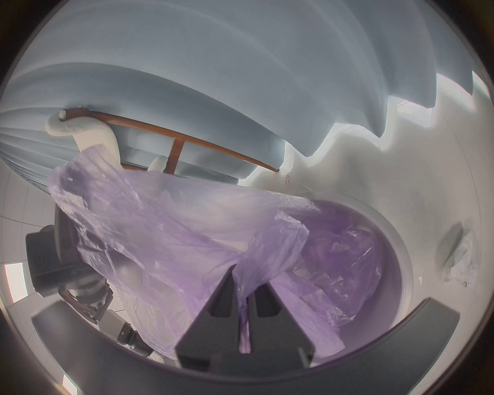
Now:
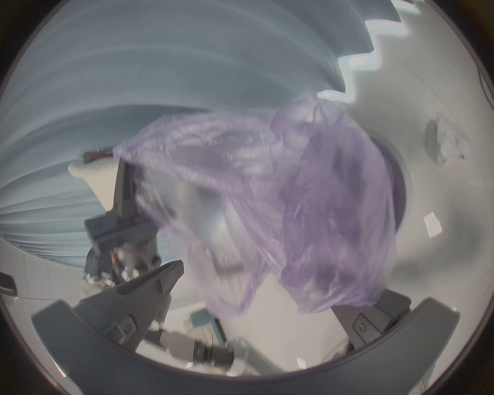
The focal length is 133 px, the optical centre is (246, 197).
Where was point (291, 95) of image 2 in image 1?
[317, 113]
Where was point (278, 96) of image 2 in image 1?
[300, 109]
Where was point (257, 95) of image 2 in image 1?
[273, 97]
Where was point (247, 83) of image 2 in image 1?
[266, 78]
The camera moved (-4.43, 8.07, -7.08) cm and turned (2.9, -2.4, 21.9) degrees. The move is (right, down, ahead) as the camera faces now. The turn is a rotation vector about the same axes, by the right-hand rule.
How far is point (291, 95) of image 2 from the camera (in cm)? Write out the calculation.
Same point in image 1: (317, 113)
Lens distortion: too large to triangulate
Depth by eye ≈ 35.6 cm
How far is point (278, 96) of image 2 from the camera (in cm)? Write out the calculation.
Same point in image 1: (300, 109)
Lens distortion: too large to triangulate
Depth by eye ≈ 34.5 cm
